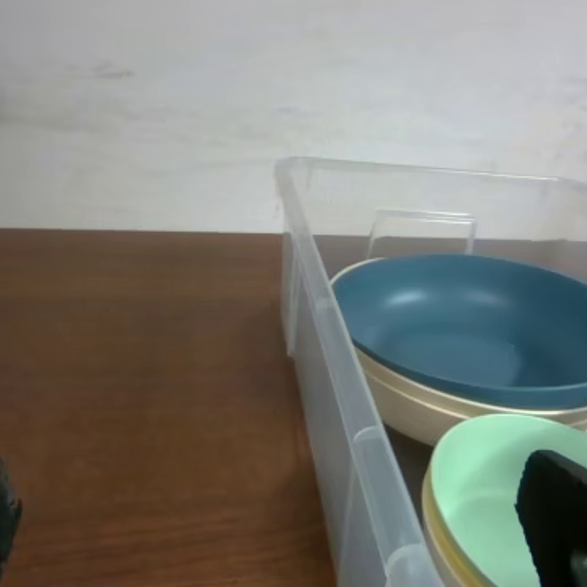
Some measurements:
The straight-line distance between the gripper tips and the green bowl at column 483, row 450 is 21.2 cm.
The straight-line distance between the gripper tips and the blue bowl at column 483, row 325 is 38.0 cm.
The straight-line distance between the gripper tips and the container at column 366, row 209 is 39.5 cm.
